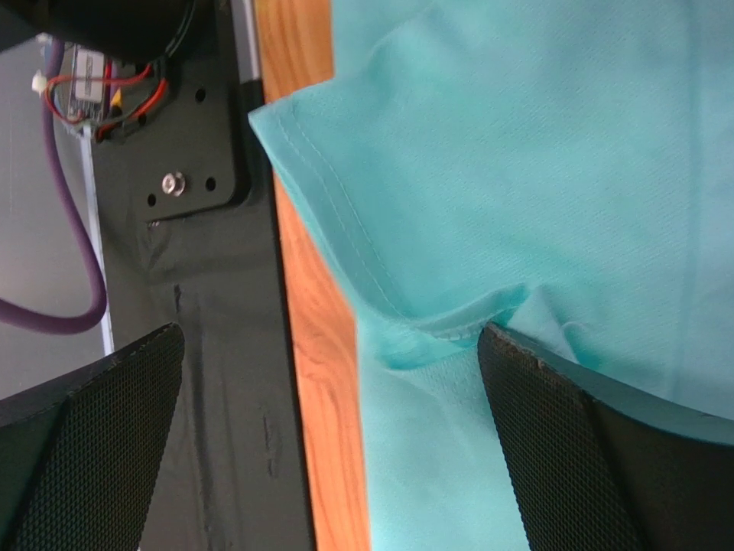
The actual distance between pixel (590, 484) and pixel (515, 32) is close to 4.9 inches.
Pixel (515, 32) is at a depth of 5.9 inches.
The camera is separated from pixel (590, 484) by 3.5 inches.
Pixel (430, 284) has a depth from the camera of 6.6 inches.
